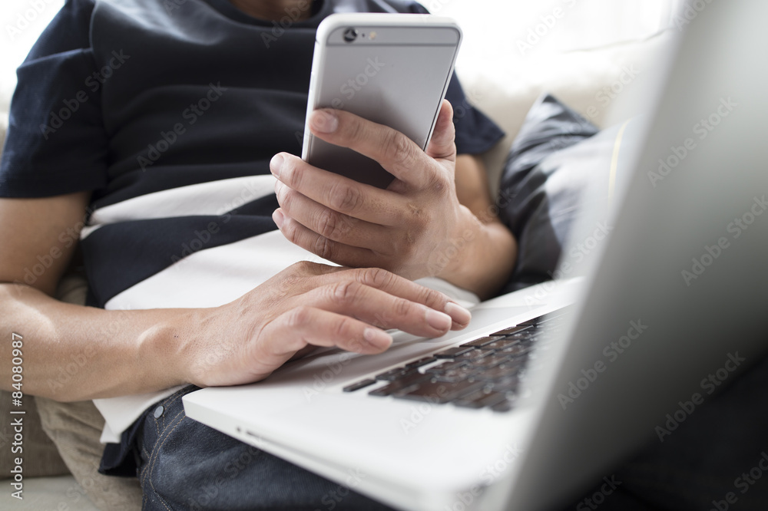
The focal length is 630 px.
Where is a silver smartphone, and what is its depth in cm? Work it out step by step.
Location: (379, 81)
Endpoints: (319, 167), (425, 15)
Apparent size = √((425 − 319)² + (167 − 15)²) = 185 px
True size ≈ 8.7 cm
Depth = focal length × true size / apparent size = 630 × 8.7 / 185 = 29.6 cm
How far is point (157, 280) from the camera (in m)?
0.407
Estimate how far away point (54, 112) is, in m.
0.427
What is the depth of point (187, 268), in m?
0.410
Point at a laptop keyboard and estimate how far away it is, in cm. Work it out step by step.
Location: (469, 369)
Endpoints: (345, 390), (560, 328)
Apparent size = √((560 − 345)² + (390 − 328)²) = 224 px
True size ≈ 9.1 cm
Depth = focal length × true size / apparent size = 630 × 9.1 / 224 = 25.6 cm
